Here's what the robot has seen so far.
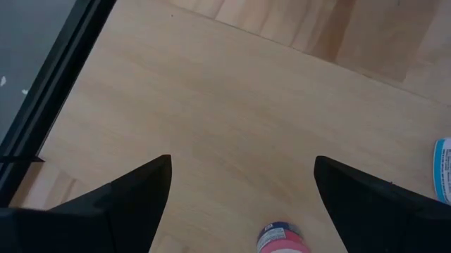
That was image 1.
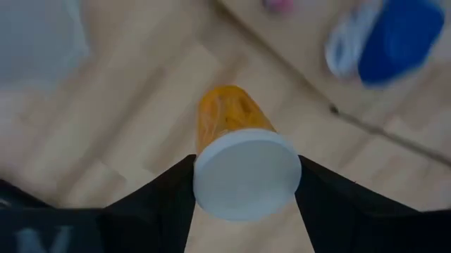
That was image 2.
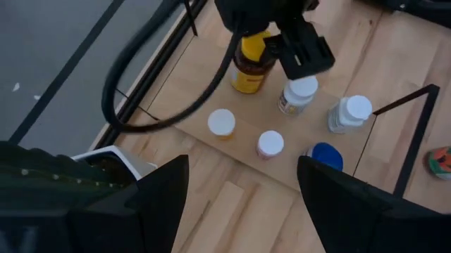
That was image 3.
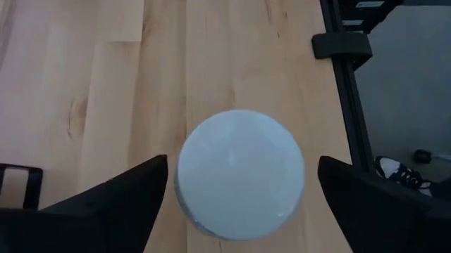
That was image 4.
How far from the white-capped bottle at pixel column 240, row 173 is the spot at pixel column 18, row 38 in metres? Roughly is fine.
0.28 metres.
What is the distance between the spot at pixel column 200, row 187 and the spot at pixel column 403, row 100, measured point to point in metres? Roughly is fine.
1.40 metres.
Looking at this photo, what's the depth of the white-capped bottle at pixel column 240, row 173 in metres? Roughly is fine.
0.09 metres.
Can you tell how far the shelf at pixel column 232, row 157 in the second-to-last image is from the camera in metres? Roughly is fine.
0.47 metres.
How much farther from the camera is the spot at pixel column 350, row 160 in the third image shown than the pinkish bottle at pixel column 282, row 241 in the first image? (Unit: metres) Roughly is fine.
0.27 metres.
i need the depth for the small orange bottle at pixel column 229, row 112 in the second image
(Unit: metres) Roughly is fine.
0.12 metres.
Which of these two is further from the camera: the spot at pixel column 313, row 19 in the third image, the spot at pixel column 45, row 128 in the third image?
The spot at pixel column 45, row 128 in the third image.
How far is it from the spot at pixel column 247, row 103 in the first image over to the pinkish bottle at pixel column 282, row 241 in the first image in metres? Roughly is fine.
0.11 metres.
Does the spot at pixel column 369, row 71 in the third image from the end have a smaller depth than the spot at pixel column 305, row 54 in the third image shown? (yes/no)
Yes.
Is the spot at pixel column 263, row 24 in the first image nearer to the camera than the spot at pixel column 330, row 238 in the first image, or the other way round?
The spot at pixel column 330, row 238 in the first image.
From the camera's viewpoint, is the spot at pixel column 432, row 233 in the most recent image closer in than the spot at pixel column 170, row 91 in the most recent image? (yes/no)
Yes.
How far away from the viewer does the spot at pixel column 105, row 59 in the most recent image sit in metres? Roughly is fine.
0.23 metres.
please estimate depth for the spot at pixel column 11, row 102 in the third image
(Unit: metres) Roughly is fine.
1.47 metres.
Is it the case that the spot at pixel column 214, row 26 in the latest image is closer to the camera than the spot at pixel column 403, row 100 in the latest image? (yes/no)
Yes.
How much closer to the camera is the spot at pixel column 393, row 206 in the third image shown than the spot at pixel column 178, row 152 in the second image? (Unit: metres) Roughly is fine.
0.25 metres.
